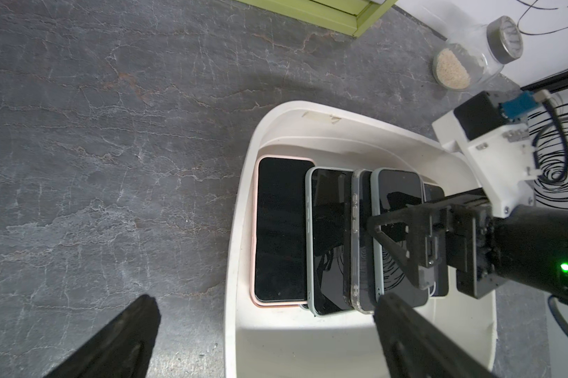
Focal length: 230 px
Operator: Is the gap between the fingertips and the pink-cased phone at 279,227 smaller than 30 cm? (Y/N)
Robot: Y
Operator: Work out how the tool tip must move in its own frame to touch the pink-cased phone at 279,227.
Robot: 1.5 cm right, 7.8 cm down and 13.9 cm forward
